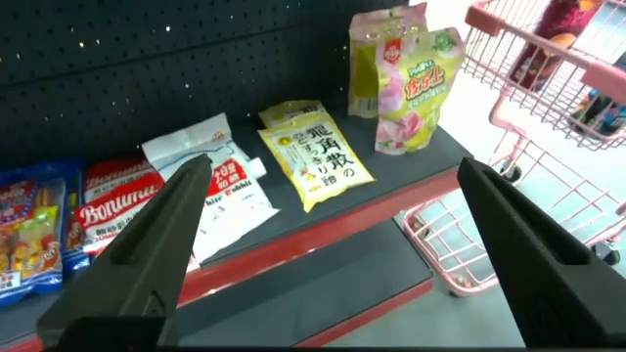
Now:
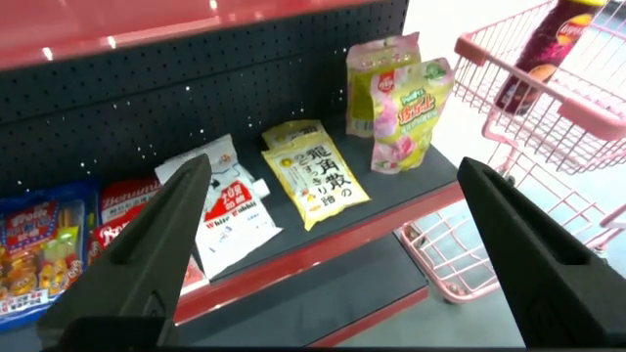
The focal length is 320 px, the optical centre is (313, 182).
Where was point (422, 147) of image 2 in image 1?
[429, 125]
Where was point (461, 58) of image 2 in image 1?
[472, 29]
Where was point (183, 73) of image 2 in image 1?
[173, 43]
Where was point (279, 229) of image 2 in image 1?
[275, 210]
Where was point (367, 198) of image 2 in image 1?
[371, 178]
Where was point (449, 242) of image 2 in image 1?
[454, 232]
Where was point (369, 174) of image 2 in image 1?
[372, 155]
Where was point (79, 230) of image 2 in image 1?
[59, 210]
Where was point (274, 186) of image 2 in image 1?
[271, 165]
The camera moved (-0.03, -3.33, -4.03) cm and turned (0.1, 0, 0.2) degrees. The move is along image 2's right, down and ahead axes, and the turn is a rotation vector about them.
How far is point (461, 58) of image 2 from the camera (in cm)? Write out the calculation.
Match in image 1: (472, 29)
Lens distortion: small
Corrected for the turn = (472, 29) rotated by (-0.1, 0, -0.2) degrees = (471, 29)
Shift in y = 29 - 58 = -29 px
Pixels from centre = 29 - 182 = -153 px
Depth = (focal length * move down - pixels from centre * move ahead) / shift = (320 * (-3.33) - (-153) * (-4.03)) / (-29) = (-1065.6 - 616.59) / (-29) = -1682.19 / (-29) = 58.0 cm
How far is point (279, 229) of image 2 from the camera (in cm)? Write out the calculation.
Match in image 1: (275, 210)
Lens distortion: small
Corrected for the turn = (275, 210) rotated by (-0.1, 0, -0.2) degrees = (275, 211)
Shift in y = 211 - 229 = -18 px
Pixels from centre = 211 - 182 = 29 px
Depth = (focal length * move down - pixels from centre * move ahead) / shift = (320 * (-3.33) - 29 * (-4.03)) / (-18) = (-1065.6 - (-116.87)) / (-18) = -948.73 / (-18) = 52.7 cm
